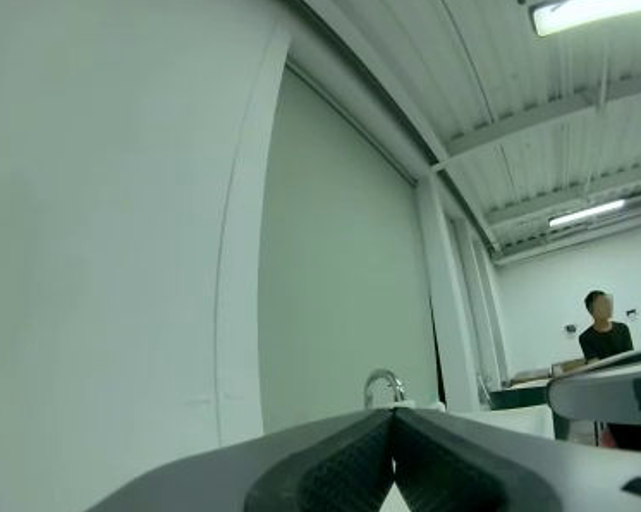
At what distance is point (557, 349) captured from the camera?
2746mm

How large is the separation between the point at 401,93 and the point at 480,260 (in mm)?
2456

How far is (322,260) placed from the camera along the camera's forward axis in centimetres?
104.3

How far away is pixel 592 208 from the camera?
2.19m

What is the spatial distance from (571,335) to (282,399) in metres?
4.43

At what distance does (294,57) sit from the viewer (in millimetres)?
1255

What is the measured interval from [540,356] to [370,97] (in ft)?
13.95

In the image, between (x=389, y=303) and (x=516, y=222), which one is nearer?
(x=389, y=303)

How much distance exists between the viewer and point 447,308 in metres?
1.70

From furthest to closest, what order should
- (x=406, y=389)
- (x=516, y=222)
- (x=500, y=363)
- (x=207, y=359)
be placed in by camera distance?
1. (x=516, y=222)
2. (x=500, y=363)
3. (x=406, y=389)
4. (x=207, y=359)

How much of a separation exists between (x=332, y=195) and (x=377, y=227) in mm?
380

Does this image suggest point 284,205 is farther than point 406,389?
No

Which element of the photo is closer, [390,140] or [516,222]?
[390,140]

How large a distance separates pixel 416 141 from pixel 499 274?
3105mm

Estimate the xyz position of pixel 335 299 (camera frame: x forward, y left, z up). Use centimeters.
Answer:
(102.9, -5.8, -17.4)

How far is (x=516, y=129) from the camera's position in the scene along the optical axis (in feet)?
5.45

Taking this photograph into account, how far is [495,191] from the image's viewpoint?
8.867ft

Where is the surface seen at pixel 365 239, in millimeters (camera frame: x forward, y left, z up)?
(1334, -226, 87)

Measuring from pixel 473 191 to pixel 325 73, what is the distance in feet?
7.41

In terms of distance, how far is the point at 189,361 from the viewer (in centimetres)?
44.4

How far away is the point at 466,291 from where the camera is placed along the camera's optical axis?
2.47 meters

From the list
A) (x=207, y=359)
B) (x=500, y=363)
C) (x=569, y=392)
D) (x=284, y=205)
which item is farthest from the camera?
(x=500, y=363)

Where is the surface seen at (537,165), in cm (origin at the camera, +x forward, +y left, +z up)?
(219.5, -231.4, 110.6)
